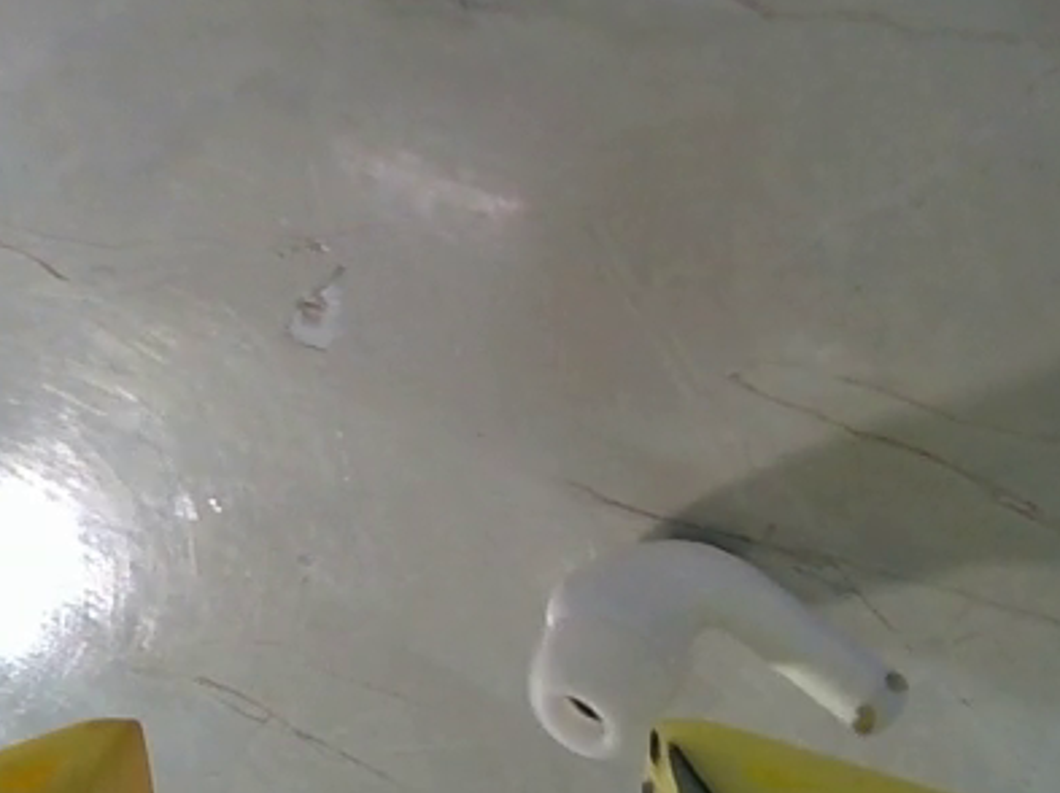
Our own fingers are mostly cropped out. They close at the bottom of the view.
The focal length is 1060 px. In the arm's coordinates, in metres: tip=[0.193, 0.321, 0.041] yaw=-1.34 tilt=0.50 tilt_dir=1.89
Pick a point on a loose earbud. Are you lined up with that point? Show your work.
Loose earbud: at (689, 629)
Spot straight below the gripper: (529, 571)
Gap right in the image ≈ 0.018 m
Gap up in the image ≈ 0.004 m
Image right, in the arm's axes = (cos(yaw), sin(yaw)) = (cos(-1.34), sin(-1.34)) = (0.229, -0.973)
Image up, in the arm's axes = (-sin(yaw), cos(yaw)) = (0.973, 0.229)
Move = gap right × image right + gap up × image up = 0.018 × (0.229, -0.973) + 0.004 × (0.973, 0.229) = (0.008, -0.017) m
Target = tip + move = (0.193, 0.321) + (0.008, -0.017) = (0.201, 0.304) m
Distance to move = √(0.008² + (-0.017)²) = 0.019 m
Lined up (within 0.02 m)? 0.019 < 0.02, so yes
